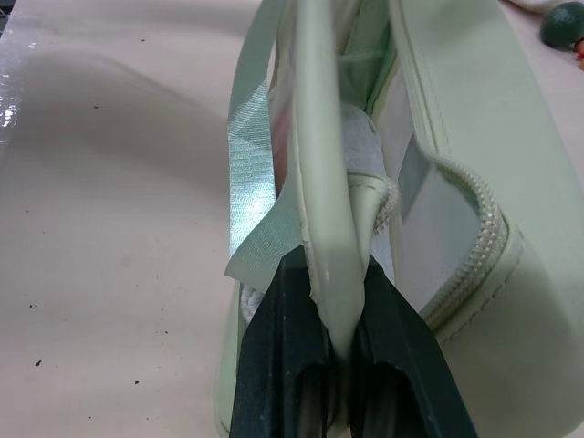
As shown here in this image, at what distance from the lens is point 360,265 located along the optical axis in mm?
66

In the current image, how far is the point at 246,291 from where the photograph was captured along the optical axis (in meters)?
0.123

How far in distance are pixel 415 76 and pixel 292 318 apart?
0.089 metres

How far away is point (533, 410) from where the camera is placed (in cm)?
7.6

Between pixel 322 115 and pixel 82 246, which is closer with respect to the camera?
pixel 322 115

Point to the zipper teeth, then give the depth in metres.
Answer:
(480,246), 0.073 metres

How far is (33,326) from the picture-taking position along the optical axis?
0.176 metres

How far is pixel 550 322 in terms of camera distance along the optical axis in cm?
7.2

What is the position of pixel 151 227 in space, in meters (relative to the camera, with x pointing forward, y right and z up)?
(0.218, -0.083, -0.005)

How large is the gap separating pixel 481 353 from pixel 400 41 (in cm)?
10.0

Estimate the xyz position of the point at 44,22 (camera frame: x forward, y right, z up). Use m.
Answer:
(0.299, -0.205, 0.167)

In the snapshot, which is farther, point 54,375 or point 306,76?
point 54,375

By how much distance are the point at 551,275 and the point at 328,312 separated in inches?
1.99

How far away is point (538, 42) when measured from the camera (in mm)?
519

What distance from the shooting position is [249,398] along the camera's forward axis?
56 millimetres

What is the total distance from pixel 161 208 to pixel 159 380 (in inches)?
4.00

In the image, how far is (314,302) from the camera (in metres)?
0.065

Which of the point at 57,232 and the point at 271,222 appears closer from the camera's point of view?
the point at 271,222
